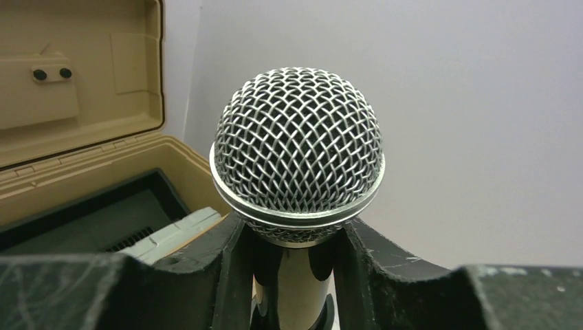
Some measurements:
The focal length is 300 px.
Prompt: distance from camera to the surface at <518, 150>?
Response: Looks like 31.2cm.

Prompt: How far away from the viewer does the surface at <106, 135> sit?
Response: Maybe 47.7cm.

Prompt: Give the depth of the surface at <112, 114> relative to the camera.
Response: About 49.3cm.

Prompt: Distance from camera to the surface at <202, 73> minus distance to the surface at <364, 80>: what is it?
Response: The gap is 20.1cm.

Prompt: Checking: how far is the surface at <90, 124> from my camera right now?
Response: The depth is 46.7cm.

